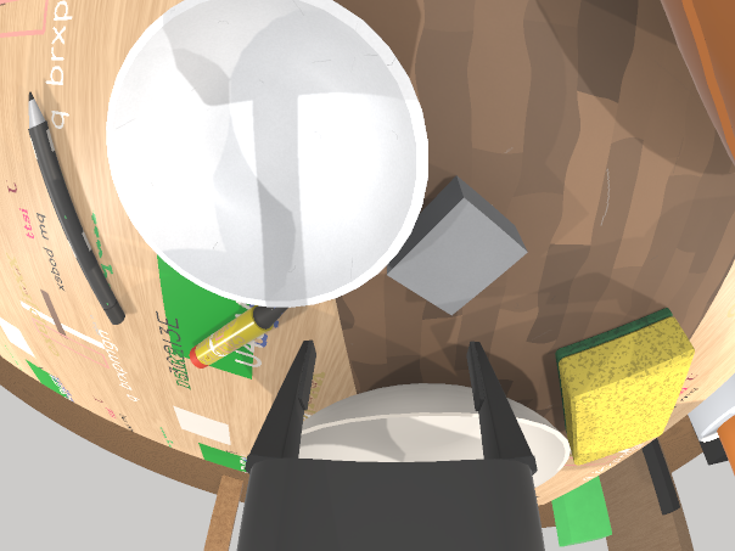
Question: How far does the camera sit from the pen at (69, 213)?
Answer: 13.3 cm or so.

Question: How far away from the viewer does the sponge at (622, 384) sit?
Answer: Depth: 13.4 cm.

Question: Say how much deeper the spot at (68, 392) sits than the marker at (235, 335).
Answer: By about 13.1 cm.

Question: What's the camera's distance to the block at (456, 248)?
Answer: Approximately 11.4 cm.

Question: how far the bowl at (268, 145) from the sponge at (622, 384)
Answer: Somewhere around 18.4 cm.

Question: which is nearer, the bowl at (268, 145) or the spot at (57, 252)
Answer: The bowl at (268, 145) is closer to the camera.

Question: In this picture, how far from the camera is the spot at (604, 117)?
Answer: It's about 9.5 cm away.

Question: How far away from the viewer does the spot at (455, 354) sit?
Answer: Depth: 17.5 cm.

